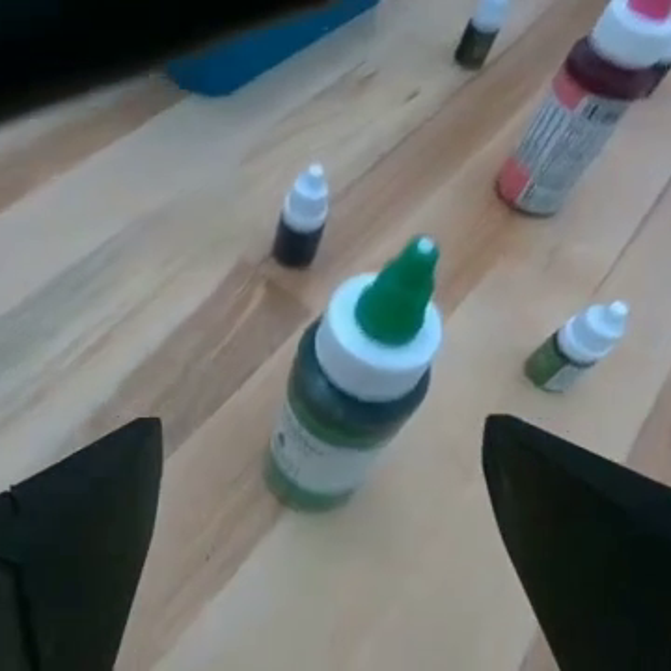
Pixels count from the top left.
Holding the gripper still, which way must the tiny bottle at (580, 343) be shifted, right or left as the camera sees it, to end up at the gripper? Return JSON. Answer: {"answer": "left"}
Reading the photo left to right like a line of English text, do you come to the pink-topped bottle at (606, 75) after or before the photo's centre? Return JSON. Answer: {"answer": "after"}
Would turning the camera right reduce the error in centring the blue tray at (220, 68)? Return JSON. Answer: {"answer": "no"}
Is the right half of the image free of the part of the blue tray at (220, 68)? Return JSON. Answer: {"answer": "yes"}
